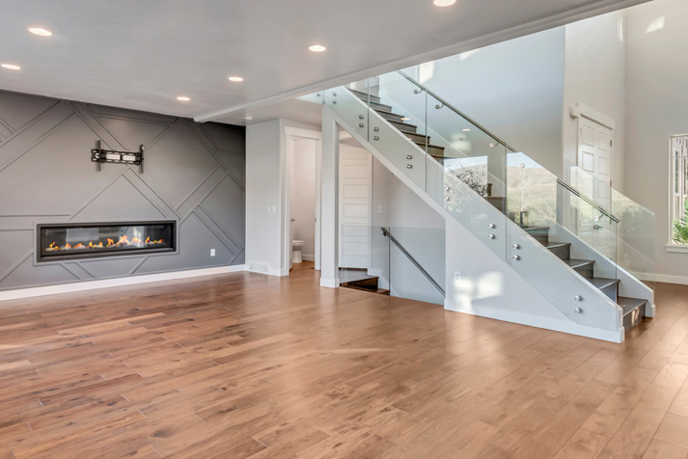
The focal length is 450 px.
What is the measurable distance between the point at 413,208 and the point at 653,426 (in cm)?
475

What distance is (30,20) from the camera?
3.38m

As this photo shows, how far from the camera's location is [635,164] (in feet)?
24.2

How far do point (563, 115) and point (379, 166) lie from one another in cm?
273

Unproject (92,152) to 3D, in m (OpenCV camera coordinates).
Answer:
(-3.52, -1.08, 6.26)

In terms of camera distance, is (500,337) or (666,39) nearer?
(500,337)

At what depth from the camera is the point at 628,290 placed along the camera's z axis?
5.19 metres

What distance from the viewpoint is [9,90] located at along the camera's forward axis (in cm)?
550

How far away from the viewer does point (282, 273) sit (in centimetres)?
745

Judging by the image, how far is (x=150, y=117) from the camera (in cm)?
686

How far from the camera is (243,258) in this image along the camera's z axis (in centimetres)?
814

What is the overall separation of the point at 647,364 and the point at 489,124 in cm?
403

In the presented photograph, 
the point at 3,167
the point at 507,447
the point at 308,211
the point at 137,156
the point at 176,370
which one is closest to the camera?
the point at 507,447

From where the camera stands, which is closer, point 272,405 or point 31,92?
point 272,405

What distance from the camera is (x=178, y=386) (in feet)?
9.87

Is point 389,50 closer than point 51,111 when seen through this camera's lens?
Yes

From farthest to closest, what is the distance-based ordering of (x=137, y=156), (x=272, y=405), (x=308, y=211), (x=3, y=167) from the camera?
(x=308, y=211)
(x=137, y=156)
(x=3, y=167)
(x=272, y=405)

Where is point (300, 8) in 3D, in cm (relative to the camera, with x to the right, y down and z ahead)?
(-31, -160, 319)

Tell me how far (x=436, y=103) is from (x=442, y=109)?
0.12 m

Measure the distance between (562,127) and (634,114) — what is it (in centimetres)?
265

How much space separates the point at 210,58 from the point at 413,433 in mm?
3694

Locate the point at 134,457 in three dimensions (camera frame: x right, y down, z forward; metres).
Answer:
(-1.01, 1.09, 2.20)

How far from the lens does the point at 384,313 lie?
16.3ft
